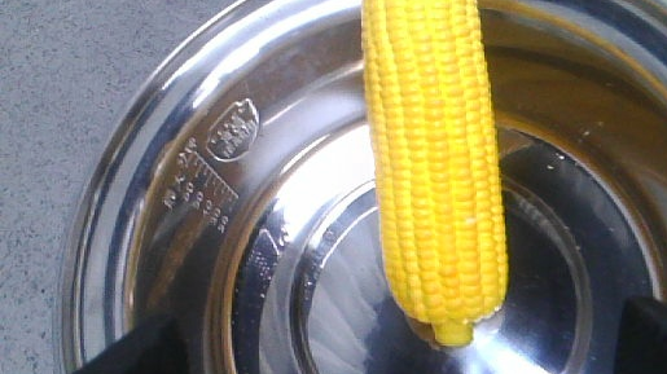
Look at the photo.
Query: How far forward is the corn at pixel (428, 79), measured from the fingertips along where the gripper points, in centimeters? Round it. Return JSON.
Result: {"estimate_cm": 12}
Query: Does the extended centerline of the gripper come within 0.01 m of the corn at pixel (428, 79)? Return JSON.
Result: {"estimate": false}
